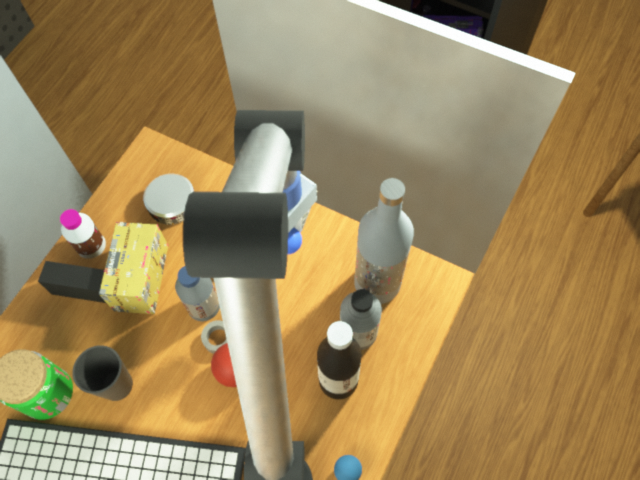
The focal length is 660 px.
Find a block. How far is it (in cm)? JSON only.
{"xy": [72, 281], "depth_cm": 102.4}
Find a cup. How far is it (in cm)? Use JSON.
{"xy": [102, 373], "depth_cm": 99.8}
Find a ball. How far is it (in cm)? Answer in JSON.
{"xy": [348, 468], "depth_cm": 91.3}
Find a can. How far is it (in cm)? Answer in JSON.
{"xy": [167, 198], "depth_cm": 111.0}
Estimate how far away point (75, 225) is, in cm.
102.1
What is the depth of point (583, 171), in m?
2.06
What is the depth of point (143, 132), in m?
1.21
